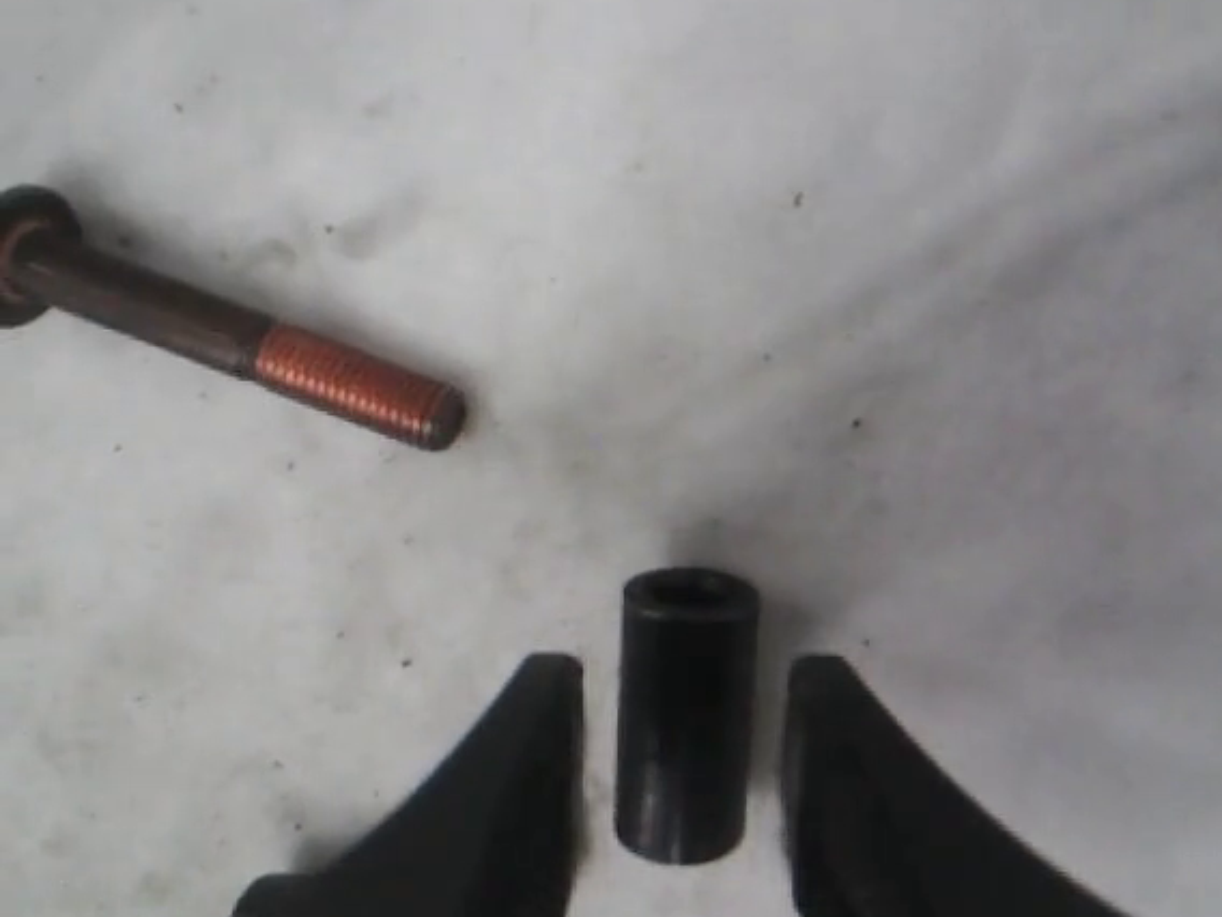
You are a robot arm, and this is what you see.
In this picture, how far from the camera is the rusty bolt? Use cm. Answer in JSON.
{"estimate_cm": 14.5}
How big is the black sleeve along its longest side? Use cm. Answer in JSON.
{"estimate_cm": 3.8}
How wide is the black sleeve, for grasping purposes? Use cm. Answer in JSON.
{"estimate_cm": 1.8}
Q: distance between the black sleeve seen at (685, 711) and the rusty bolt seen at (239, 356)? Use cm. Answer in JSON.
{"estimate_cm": 7.7}
